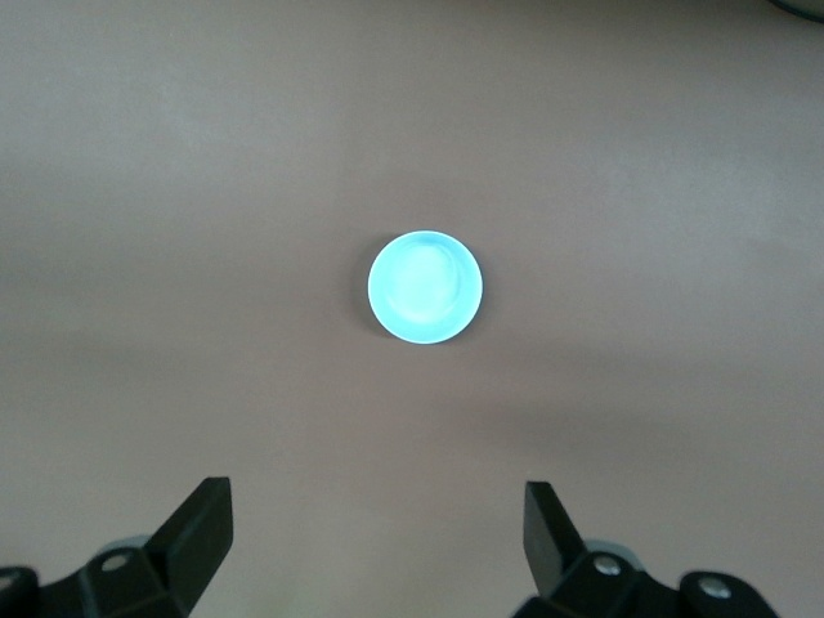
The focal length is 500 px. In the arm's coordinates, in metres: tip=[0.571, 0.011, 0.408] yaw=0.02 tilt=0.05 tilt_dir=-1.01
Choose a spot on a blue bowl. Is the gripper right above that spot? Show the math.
Blue bowl: pixel (425, 276)
Spot straight below the gripper: (392, 307)
Offset right in the image ≈ 0.038 m
Offset up in the image ≈ 0.033 m
Image right, in the arm's axes = (cos(yaw), sin(yaw)) = (cos(0.02), sin(0.02)) = (1.000, 0.020)
Image up, in the arm's axes = (-sin(yaw), cos(yaw)) = (-0.020, 1.000)
Move = offset right × image right + offset up × image up = 0.038 × (1.000, 0.020) + 0.033 × (-0.020, 1.000) = (0.037, 0.034) m
New position = tip + move = (0.571, 0.011) + (0.037, 0.034) = (0.608, 0.045) m
Distance to move = √(0.037² + 0.034²) = 0.050 m
Lined up (within 0.02 m)? 0.050 ≥ 0.02, so no
